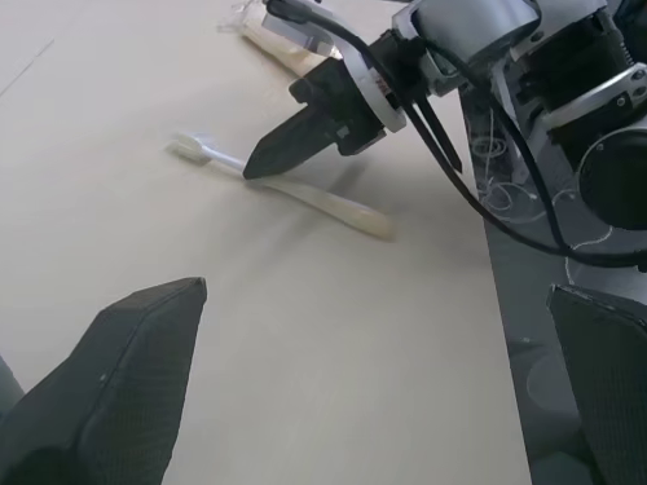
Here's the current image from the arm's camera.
Query: please estimate depth for pixel (x=395, y=107)
No need to be exact. Tell me briefly.
Result: The camera is 32cm from pixel (x=395, y=107).
Query: please estimate depth for pixel (x=573, y=303)
No need to be exact. Tell me briefly.
Result: The camera is 9cm from pixel (x=573, y=303).
Query: please estimate depth for pixel (x=183, y=172)
No need to be exact. Tell me briefly.
Result: The camera is 37cm from pixel (x=183, y=172).
Query: please estimate depth for pixel (x=590, y=409)
No need to be exact. Tell me briefly.
Result: The camera is 8cm from pixel (x=590, y=409).
